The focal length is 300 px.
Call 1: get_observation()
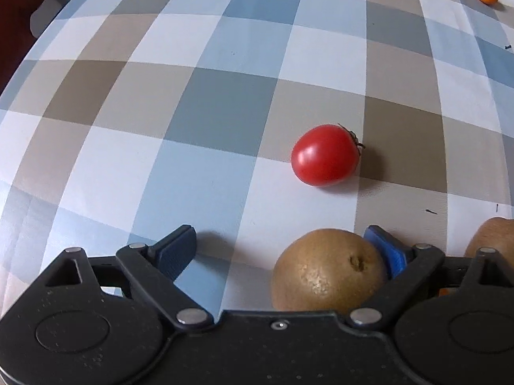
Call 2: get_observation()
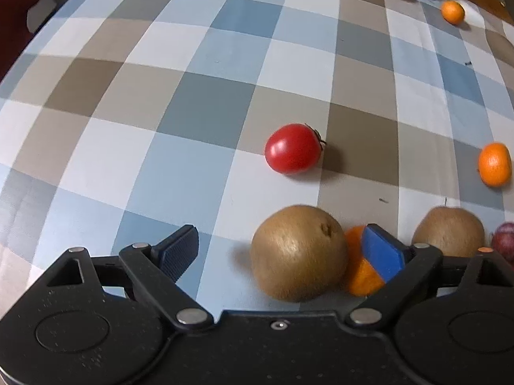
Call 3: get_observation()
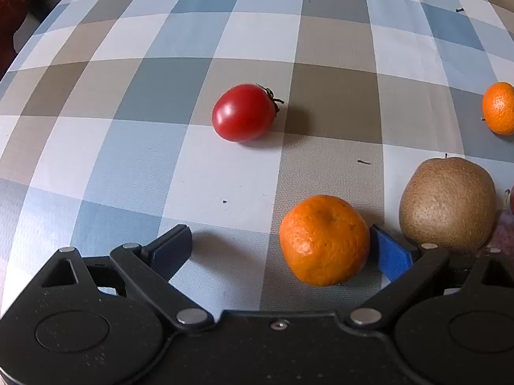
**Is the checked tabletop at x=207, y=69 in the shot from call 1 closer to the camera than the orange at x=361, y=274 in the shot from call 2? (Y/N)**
N

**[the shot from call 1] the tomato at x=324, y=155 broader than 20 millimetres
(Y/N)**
Y

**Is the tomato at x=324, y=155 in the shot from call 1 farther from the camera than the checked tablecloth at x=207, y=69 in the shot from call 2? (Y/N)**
N

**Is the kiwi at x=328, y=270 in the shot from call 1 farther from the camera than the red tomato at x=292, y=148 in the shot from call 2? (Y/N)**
N

